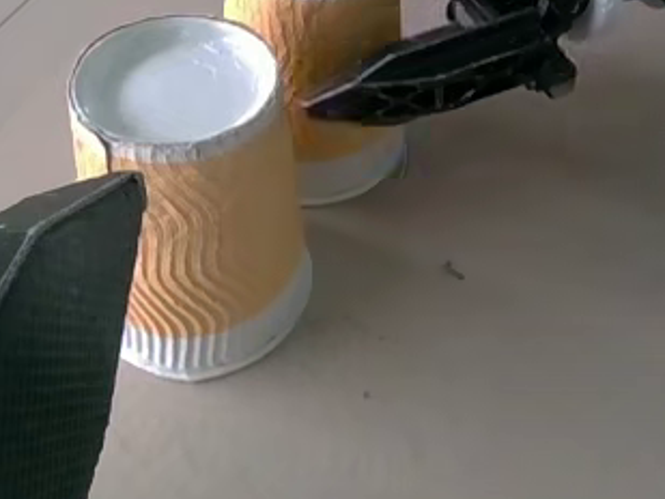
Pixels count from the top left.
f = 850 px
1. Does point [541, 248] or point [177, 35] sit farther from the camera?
point [541, 248]
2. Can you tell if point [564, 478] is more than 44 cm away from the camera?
no
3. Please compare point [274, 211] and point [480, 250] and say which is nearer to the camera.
point [274, 211]
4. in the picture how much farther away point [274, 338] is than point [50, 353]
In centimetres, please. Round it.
approx. 19 cm
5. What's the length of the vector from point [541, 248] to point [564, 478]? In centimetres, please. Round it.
approx. 8 cm
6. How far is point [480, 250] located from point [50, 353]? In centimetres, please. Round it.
approx. 23 cm
